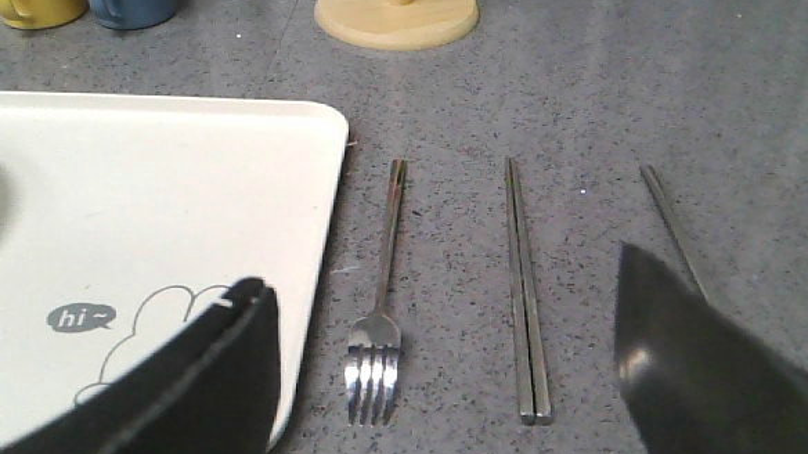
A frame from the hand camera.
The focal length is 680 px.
- gripper nearer the chopsticks vs the slim handle: chopsticks
- remaining stroke from the fingertips to the fork (millimeters): 204
- required lateral move for the fork: left
